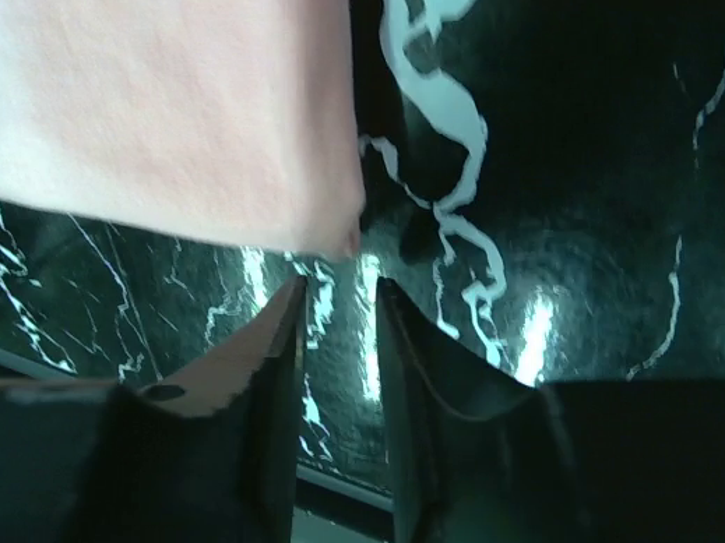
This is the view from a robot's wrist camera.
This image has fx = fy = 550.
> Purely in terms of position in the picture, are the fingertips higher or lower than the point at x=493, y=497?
The fingertips are higher in the picture.
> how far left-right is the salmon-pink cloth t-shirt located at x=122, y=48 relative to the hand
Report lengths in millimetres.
Roughly 53 mm left for the salmon-pink cloth t-shirt located at x=122, y=48.
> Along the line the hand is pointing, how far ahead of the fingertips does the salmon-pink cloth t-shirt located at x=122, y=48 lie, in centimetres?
About 3.6 cm, forward only.
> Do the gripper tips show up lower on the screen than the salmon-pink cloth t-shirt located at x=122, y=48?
Yes.
